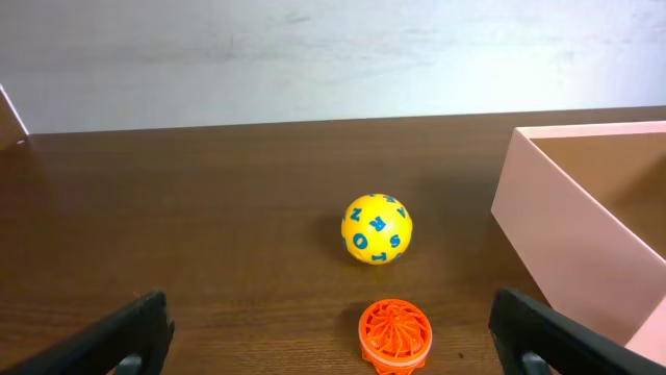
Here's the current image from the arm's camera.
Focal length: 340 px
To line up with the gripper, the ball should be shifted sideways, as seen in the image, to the left.
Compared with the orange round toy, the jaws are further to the left in the image.
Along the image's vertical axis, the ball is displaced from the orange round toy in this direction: up.
